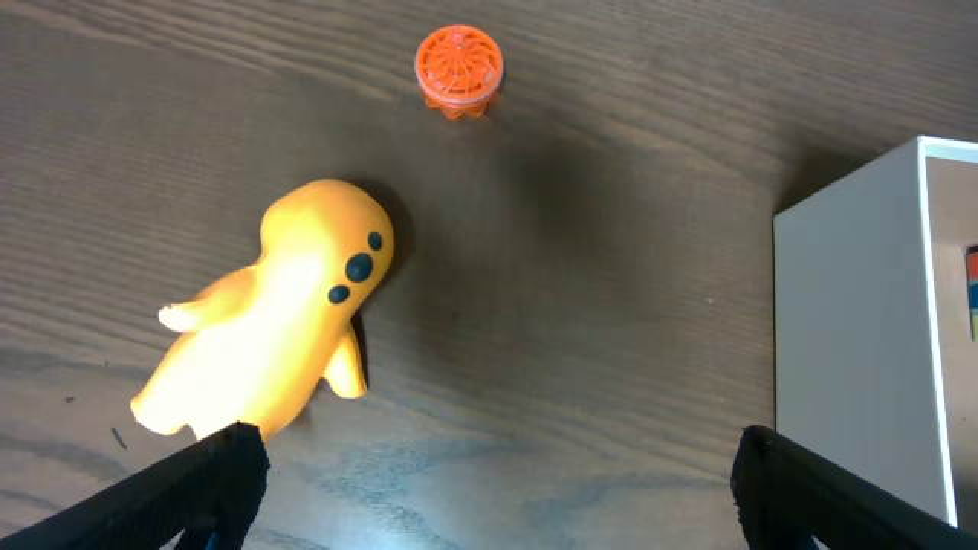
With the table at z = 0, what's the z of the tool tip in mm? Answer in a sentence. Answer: The drop is 177 millimetres.
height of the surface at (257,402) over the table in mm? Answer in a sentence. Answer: It's 52 millimetres up.
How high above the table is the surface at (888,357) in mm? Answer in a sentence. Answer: It's 84 millimetres up.
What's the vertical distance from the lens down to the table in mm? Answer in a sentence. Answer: It's 277 millimetres up.
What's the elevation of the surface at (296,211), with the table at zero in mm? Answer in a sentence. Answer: It's 60 millimetres up.
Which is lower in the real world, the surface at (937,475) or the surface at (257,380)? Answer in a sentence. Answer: The surface at (257,380) is lower.
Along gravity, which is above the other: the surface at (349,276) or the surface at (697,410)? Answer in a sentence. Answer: It's the surface at (349,276).
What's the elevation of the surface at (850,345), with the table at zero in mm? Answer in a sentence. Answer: Its height is 63 millimetres.
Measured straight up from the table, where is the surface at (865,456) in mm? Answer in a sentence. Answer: Its height is 67 millimetres.
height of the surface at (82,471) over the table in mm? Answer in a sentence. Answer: Its height is 0 millimetres.
